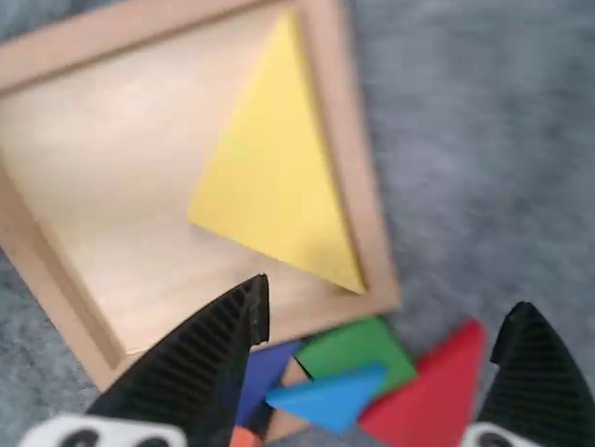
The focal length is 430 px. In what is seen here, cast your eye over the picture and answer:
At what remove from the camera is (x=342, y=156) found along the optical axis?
142 mm

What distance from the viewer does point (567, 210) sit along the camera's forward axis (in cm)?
16.0

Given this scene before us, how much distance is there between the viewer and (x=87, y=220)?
0.497 feet

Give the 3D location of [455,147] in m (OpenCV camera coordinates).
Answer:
(0.055, -0.026, 0.149)

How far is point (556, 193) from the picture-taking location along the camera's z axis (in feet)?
0.516

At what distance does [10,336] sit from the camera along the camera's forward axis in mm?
171

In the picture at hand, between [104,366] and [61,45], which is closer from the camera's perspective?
[61,45]

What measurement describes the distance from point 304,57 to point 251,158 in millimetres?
36

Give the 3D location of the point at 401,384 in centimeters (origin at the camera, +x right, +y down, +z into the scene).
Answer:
(4.4, 6.8, 18.2)

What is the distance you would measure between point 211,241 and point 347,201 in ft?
0.169

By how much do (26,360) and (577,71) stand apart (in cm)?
23.0

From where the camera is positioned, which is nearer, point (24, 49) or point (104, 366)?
point (24, 49)

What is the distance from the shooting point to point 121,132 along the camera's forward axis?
5.56 inches

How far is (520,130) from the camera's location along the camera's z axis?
5.82 inches

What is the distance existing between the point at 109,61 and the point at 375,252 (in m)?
0.107

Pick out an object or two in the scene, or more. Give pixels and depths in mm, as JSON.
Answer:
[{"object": "tray", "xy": [338, 138], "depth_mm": 141}, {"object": "yellow triangle", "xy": [275, 176], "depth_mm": 148}]

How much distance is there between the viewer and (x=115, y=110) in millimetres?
139

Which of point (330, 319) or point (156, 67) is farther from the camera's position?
point (330, 319)
